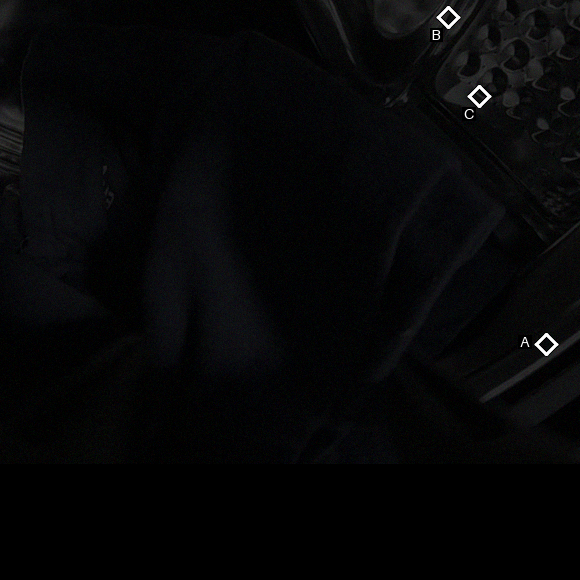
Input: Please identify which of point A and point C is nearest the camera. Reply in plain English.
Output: Pretty sure it's point A.
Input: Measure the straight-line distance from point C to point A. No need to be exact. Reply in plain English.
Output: Roughly 21cm.
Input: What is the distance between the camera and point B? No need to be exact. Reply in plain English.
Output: 25cm, roughly.
